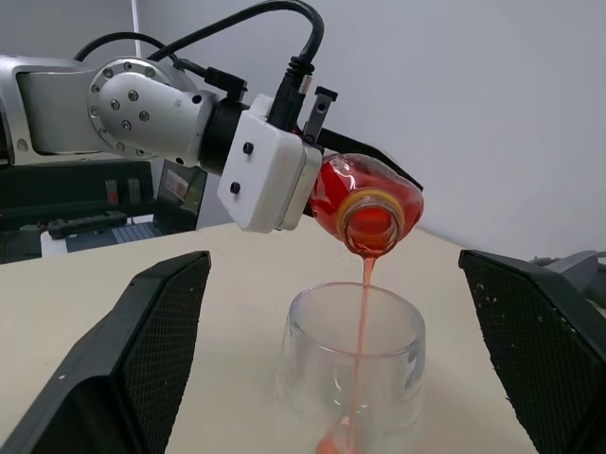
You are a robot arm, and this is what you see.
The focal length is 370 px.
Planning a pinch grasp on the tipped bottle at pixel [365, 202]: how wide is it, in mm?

51 mm.

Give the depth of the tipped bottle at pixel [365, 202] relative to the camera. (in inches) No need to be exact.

7 in.

